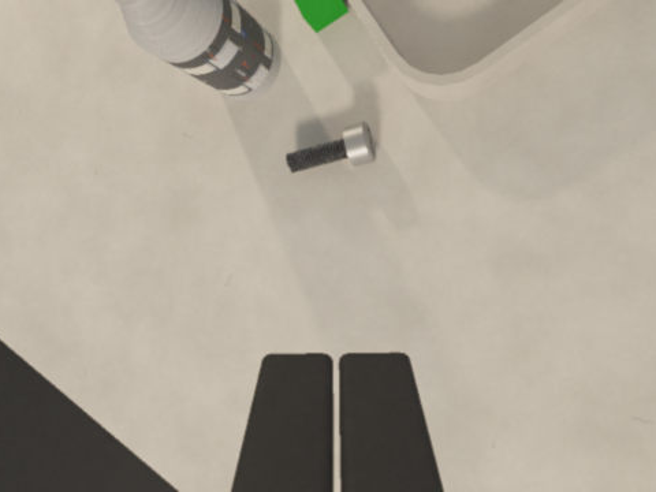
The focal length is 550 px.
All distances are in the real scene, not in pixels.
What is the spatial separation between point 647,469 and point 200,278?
34.9cm

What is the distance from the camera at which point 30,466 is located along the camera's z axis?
1341mm

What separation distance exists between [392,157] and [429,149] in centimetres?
2.8

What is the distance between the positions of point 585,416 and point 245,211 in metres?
0.288

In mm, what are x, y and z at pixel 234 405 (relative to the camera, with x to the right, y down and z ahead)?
(-76, 128, 447)

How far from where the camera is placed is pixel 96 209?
490 millimetres

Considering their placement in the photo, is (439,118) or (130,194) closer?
(439,118)

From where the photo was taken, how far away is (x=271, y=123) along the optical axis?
1.441 ft

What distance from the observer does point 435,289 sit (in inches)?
15.71

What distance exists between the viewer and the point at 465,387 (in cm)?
39.2

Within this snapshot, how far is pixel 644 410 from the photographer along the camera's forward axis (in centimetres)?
35.7

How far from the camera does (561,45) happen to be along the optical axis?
374 millimetres

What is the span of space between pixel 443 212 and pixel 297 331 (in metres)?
0.144

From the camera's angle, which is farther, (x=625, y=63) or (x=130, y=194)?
(x=130, y=194)

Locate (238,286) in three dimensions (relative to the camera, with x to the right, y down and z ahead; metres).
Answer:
(-0.072, 0.033, 0.447)

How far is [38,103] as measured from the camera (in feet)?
1.673

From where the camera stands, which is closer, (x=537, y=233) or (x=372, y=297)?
(x=537, y=233)
